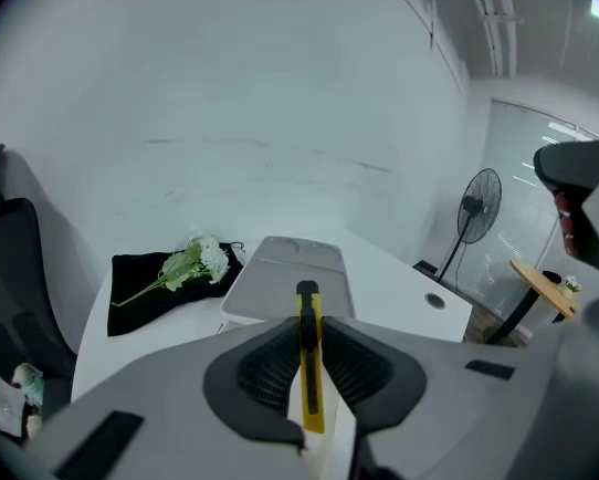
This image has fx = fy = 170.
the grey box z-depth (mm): 289
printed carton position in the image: can't see any printed carton
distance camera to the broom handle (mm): no broom handle in view
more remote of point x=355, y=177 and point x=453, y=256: point x=453, y=256
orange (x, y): no orange in view
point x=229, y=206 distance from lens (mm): 463
